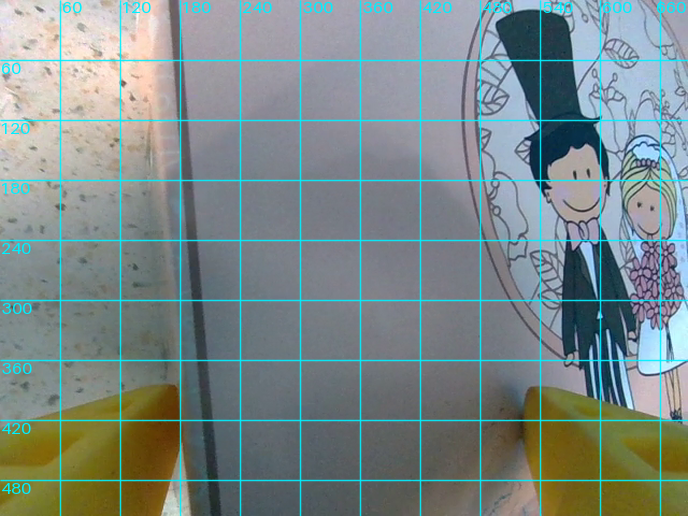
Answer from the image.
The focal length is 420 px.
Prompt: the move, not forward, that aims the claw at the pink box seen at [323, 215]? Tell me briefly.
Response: Slide 5 mm left and 44 mm up.

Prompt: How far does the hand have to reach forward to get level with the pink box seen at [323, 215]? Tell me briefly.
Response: 5 mm or so.

